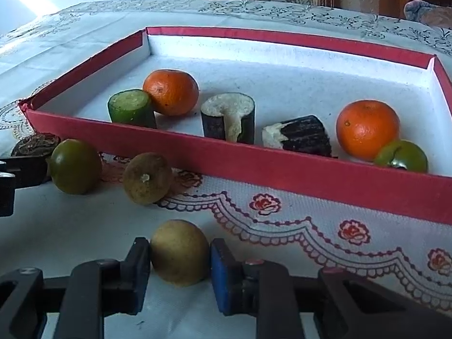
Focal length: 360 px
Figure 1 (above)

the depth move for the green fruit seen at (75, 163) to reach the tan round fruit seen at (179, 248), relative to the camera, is closer
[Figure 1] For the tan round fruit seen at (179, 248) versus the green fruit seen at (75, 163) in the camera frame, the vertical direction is down.
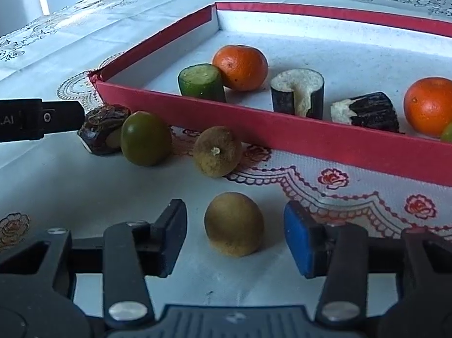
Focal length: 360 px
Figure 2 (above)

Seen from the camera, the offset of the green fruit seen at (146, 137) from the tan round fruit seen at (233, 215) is 5.3 cm left, 2.9 cm up and 6.9 cm forward.
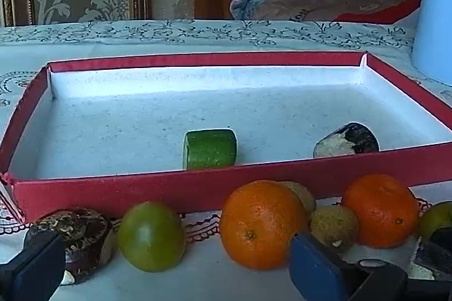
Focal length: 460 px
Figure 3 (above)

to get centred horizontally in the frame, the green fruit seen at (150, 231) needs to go right.
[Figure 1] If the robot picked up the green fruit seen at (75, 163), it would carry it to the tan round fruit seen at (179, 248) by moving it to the right in the frame.
